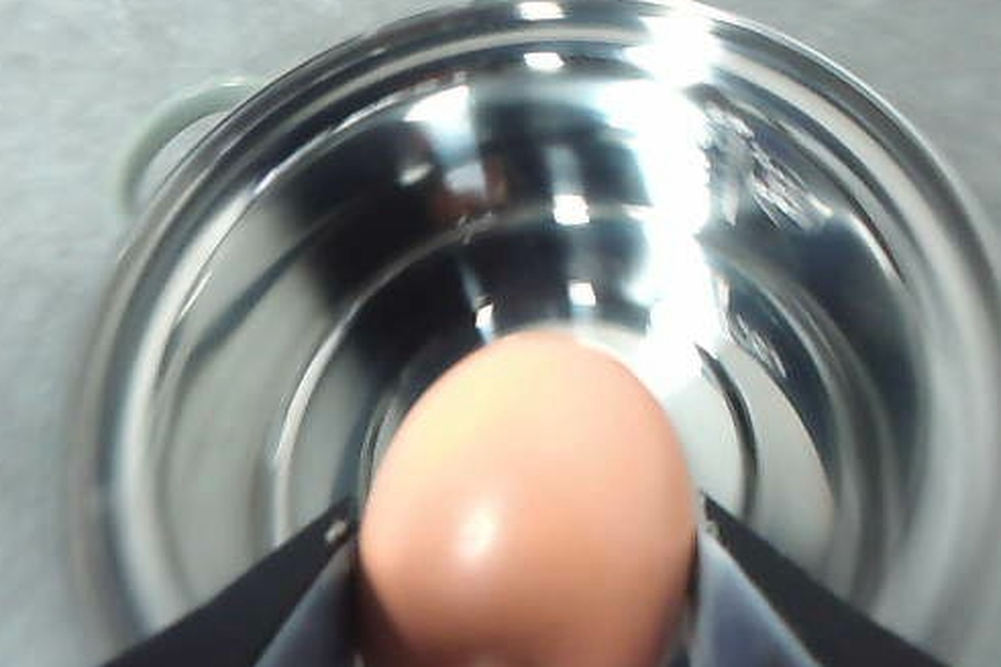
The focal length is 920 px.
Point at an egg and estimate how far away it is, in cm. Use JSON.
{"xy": [529, 529], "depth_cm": 9.9}
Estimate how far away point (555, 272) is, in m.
0.330
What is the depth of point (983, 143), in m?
0.385
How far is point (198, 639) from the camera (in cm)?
8.8
